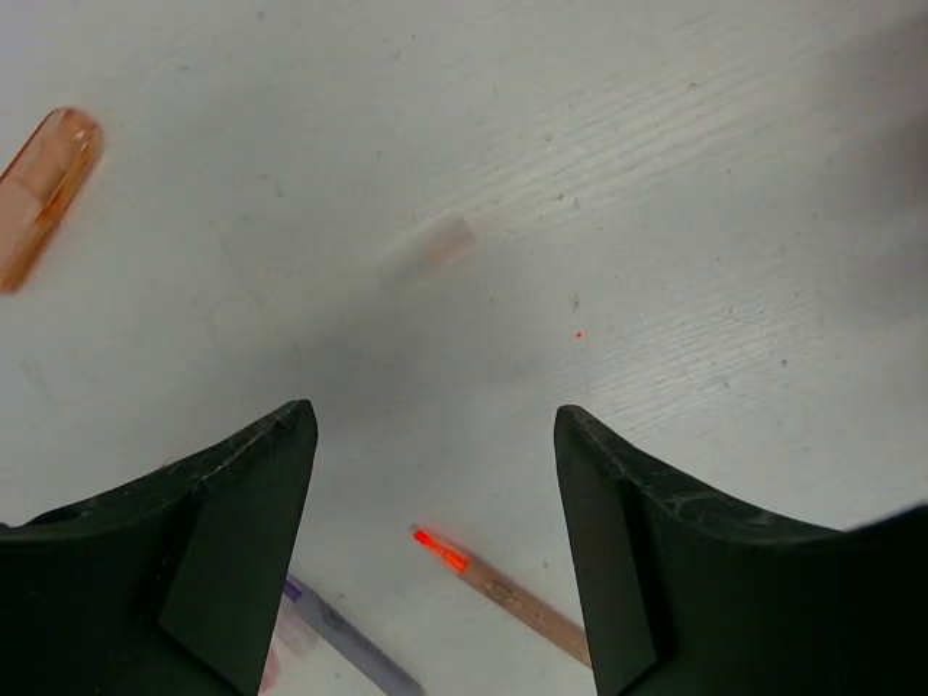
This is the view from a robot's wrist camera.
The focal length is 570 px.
Range to the grey-blue pen (cm)? Round it.

26

Tell me which way, left or right, the TCP should go for the grey-blue pen.

left

